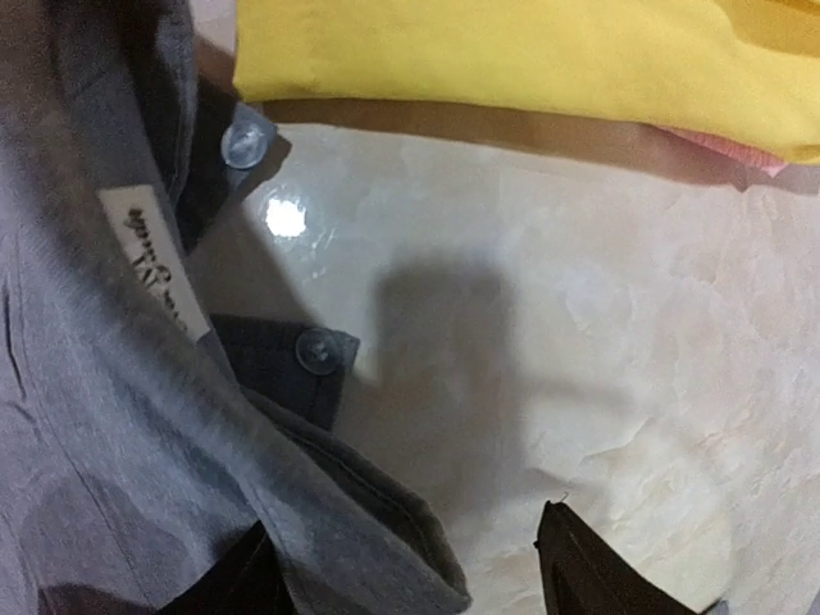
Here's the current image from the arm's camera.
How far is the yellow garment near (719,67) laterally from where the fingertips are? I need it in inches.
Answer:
Right by 2.8 inches.
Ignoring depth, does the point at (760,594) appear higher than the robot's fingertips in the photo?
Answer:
No.
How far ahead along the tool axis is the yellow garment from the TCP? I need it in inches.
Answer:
1.1 inches.
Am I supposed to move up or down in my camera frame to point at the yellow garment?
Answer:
Up.
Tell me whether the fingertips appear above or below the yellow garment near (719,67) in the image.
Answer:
Below.
